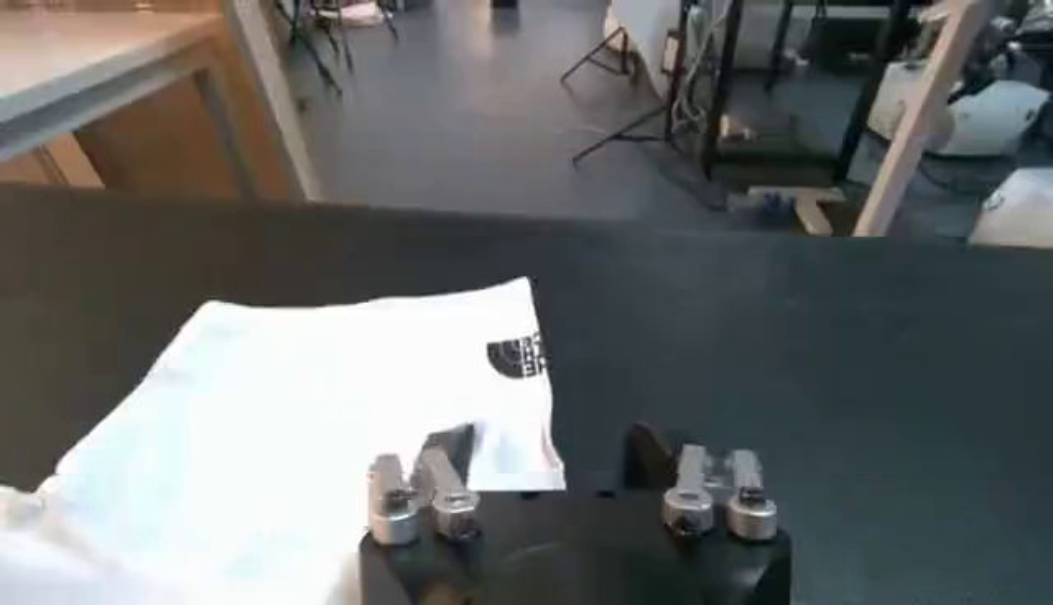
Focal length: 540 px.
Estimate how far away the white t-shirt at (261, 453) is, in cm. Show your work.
True size: about 20.2 cm
Opposite edges: (55, 469), (550, 431)
Apparent size = sqrt((550 - 55)^2 + (469 - 431)^2) = 496 px
Depth = focal length * true size / apparent size = 540 * 20.2 / 496 = 22.0 cm
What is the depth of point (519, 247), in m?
0.33
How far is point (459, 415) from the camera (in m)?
0.23
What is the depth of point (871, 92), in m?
1.89
